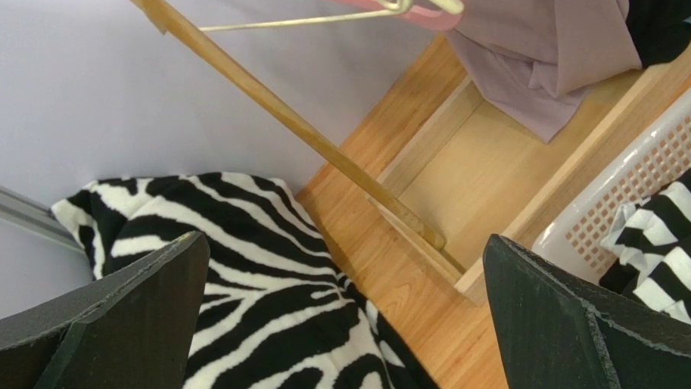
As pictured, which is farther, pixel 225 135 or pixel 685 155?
pixel 225 135

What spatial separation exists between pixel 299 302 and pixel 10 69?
0.475 metres

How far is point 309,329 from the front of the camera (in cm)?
55.6

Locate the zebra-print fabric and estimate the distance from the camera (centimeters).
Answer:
[278,340], 52.9 centimeters

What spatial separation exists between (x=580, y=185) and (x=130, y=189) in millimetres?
607

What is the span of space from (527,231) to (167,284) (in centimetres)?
52.3

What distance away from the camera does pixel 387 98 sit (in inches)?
35.57

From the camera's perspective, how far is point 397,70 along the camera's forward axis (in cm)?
90.0

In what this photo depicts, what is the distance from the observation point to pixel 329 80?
33.33 inches

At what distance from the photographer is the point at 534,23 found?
557 millimetres

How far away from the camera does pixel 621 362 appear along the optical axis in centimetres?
7.5

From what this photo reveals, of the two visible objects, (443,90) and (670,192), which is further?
(443,90)

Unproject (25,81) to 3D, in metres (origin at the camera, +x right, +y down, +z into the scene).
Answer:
(-0.420, -0.148, 0.637)

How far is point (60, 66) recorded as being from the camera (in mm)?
649

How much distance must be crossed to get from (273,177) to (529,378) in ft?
2.615

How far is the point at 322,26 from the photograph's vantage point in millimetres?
791

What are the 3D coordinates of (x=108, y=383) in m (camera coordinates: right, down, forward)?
(-0.043, 0.034, 0.089)

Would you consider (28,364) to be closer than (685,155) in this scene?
Yes
